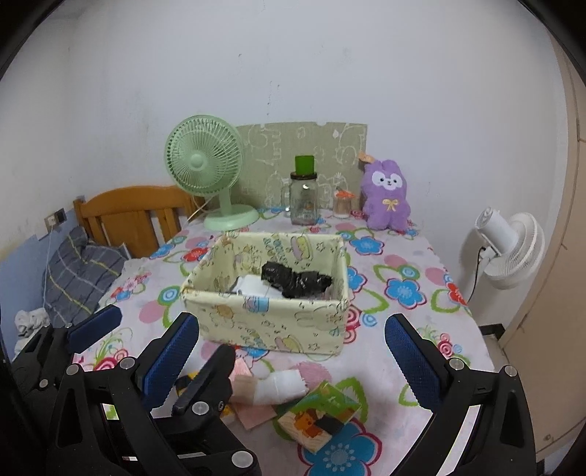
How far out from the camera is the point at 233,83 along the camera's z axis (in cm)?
55.5

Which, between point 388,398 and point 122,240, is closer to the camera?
point 388,398

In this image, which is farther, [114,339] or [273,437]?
[114,339]

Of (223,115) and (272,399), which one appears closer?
(272,399)

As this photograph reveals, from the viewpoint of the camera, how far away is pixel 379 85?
50.0 centimetres

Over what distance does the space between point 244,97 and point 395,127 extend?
0.477m

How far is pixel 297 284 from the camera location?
0.321 m

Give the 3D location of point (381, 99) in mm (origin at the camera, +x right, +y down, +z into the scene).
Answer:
(271, -452, 524)

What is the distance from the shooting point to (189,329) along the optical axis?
97 millimetres

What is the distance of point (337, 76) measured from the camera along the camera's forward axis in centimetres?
51.0

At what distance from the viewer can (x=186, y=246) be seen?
0.544 meters

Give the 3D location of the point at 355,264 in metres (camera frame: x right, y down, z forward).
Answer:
(0.130, 0.028, 0.447)

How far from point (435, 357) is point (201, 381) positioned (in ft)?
0.315

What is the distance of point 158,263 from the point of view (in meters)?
0.475

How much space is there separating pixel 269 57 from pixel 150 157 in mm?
576

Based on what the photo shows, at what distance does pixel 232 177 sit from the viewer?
53.1cm

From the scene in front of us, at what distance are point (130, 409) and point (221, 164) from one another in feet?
1.732

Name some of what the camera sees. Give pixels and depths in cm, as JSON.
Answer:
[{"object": "green-and-orange printed block", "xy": [322, 413], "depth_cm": 18.0}]
